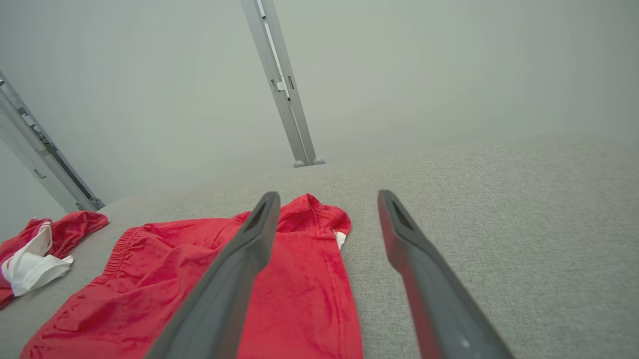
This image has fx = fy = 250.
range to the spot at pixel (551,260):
205 millimeters.
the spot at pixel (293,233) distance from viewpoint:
270 millimeters.
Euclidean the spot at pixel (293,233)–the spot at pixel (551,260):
237 millimeters.
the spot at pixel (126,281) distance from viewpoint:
263 millimeters.
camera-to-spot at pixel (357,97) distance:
693 millimeters.
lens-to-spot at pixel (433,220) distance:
277 millimeters.
